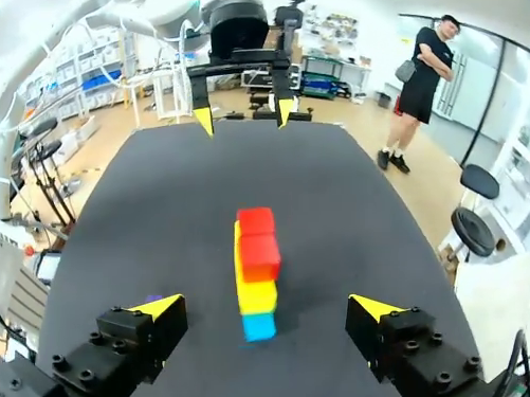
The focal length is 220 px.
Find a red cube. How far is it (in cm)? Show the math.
Position in the image: (259, 251)
Edge pixels: (258, 235), (261, 281)
Span in pixels = sqrt((261 - 258)**2 + (281 - 235)**2) = 46 px
True span ~ 3.7 cm
Depth = focal length * true span / span in pixels = 220 * 3.7 / 46 = 17.7 cm
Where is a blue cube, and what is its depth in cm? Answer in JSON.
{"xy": [259, 325], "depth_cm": 21.4}
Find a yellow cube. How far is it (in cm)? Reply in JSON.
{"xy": [257, 296], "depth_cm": 17.8}
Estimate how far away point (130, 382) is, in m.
0.044
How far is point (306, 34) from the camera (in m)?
3.170
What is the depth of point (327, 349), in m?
0.226
